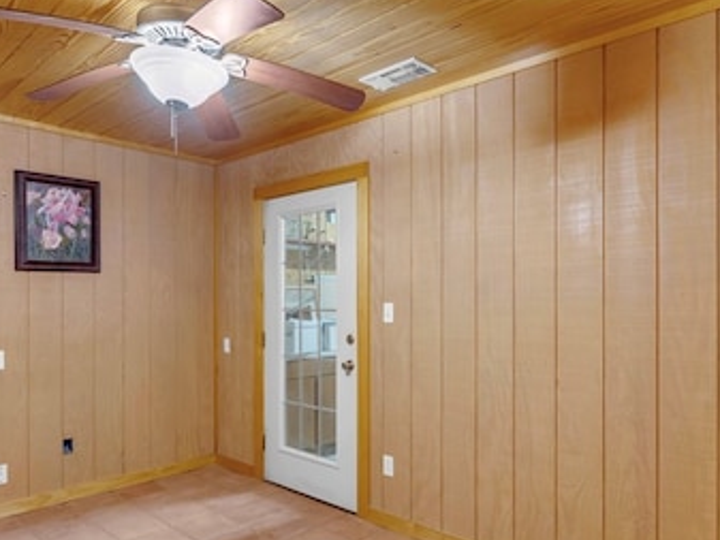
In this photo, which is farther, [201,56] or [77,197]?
[77,197]

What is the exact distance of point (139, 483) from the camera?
12.9 feet

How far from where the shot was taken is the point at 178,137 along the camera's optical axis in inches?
155

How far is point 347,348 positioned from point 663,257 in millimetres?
1850

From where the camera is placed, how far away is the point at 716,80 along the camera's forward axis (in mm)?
2289

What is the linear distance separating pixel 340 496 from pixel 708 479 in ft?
6.76

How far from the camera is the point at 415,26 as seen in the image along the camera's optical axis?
7.97 feet

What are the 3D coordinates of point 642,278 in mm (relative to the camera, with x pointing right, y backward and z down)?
(1181, -2434, 44)

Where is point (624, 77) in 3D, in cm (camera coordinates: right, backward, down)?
(112, -251, -81)

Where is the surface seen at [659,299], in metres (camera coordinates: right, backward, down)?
(1.23, -2.39, 0.13)

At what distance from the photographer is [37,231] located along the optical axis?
3579mm

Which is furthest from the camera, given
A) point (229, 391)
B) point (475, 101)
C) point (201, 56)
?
point (229, 391)

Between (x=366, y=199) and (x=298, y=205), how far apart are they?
2.05 feet

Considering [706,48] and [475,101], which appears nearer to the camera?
[706,48]

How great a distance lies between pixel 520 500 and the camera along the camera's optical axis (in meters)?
2.73

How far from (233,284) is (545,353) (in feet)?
8.25

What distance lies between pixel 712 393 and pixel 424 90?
1998 millimetres

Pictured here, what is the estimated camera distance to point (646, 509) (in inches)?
93.4

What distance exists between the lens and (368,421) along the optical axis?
340 centimetres

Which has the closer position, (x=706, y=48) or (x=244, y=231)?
(x=706, y=48)

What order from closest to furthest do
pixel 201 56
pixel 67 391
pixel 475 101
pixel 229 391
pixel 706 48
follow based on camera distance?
pixel 201 56, pixel 706 48, pixel 475 101, pixel 67 391, pixel 229 391

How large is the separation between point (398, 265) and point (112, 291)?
6.76 feet

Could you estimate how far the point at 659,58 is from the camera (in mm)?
2428
